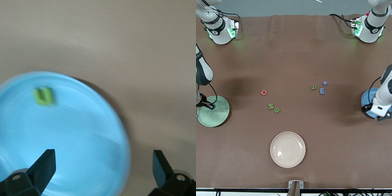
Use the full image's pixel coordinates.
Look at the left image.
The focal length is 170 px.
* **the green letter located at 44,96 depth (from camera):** 0.215 meters
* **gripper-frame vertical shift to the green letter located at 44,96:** Up: 0.058 meters
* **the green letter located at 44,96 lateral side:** Left
